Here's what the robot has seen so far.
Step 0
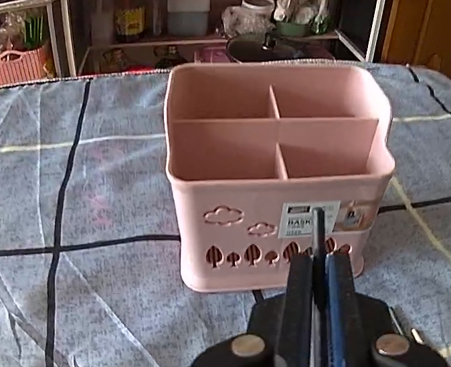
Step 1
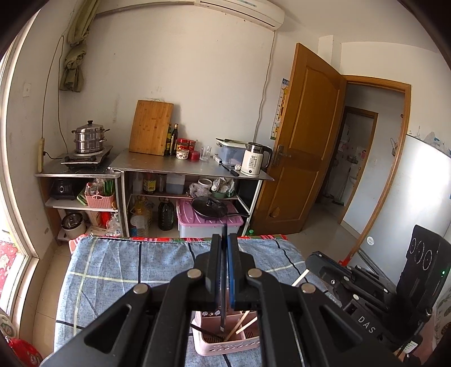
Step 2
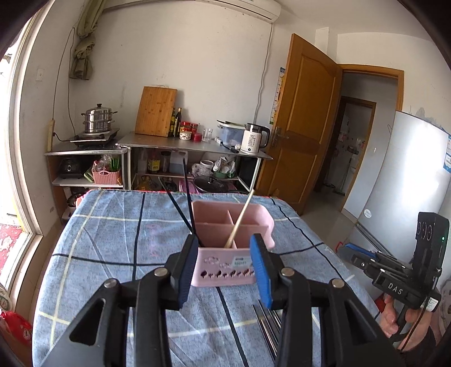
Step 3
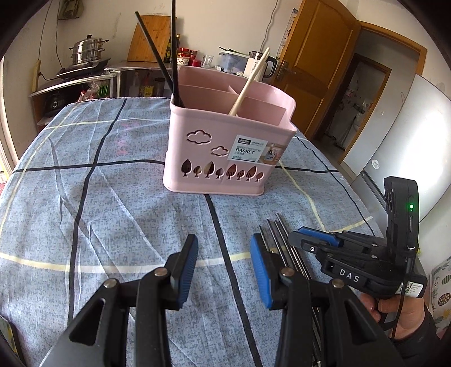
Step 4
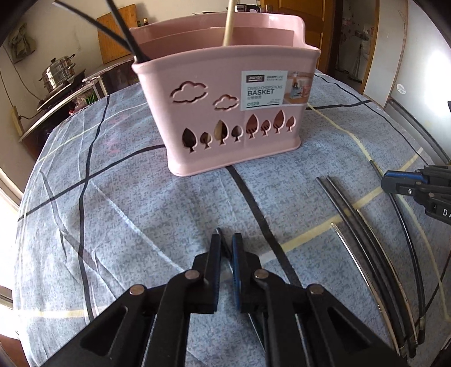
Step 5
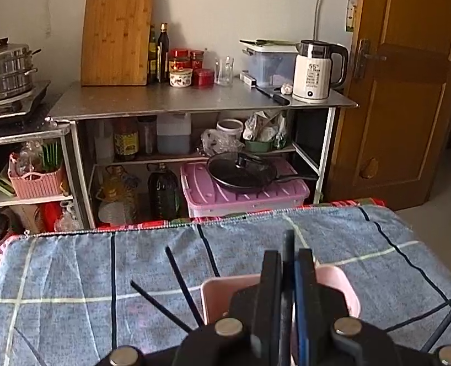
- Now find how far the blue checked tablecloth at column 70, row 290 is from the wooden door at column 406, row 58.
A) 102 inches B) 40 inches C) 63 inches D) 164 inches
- C) 63 inches
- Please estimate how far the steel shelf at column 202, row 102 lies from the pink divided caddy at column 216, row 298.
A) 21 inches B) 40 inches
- B) 40 inches
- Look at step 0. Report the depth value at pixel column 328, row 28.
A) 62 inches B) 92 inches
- A) 62 inches
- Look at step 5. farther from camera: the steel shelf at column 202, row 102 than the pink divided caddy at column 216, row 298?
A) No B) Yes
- B) Yes
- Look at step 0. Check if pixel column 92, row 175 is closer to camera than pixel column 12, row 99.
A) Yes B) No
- A) Yes
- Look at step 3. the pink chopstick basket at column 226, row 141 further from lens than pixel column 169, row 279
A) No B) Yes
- B) Yes
